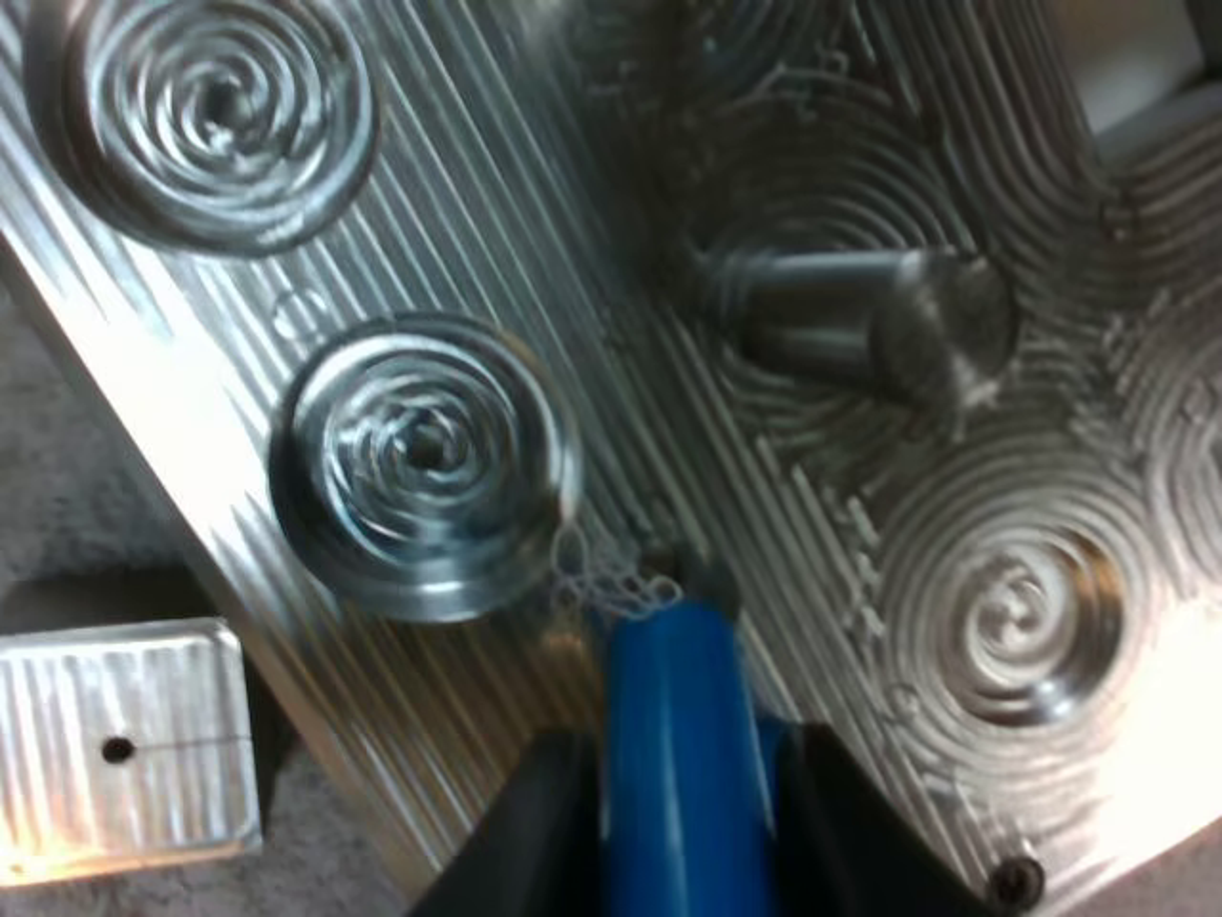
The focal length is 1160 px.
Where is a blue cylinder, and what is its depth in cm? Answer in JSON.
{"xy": [684, 793], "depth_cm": 10.0}
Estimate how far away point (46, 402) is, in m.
0.195
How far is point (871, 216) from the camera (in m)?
0.158
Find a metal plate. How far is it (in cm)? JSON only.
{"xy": [125, 721], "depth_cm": 17.8}
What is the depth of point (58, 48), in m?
0.137
